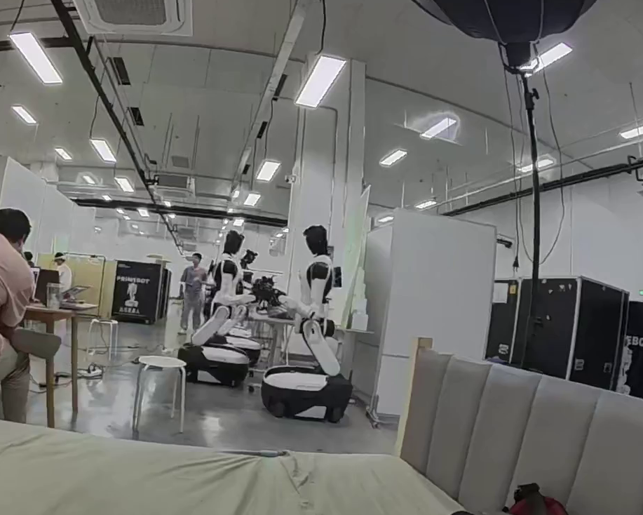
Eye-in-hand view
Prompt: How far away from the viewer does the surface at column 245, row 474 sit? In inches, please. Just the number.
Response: 33.3

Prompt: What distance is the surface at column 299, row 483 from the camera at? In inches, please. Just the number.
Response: 33.4

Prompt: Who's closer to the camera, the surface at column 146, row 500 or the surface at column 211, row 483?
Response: surface at column 146, row 500

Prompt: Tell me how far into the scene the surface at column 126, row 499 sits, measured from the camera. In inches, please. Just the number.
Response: 23.9

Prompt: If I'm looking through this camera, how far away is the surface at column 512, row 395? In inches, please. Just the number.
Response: 35.5

